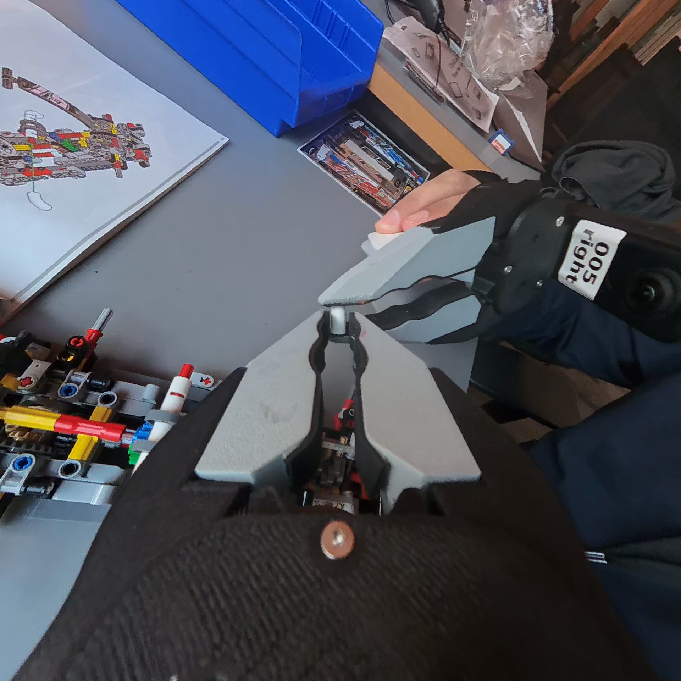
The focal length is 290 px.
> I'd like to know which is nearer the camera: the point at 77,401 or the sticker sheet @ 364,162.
The point at 77,401
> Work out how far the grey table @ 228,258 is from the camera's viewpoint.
24.0 centimeters
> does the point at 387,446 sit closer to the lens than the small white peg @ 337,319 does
Yes
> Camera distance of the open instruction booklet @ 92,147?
22.2 centimeters
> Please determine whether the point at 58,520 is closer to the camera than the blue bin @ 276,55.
Yes
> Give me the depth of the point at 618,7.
373.2 centimeters
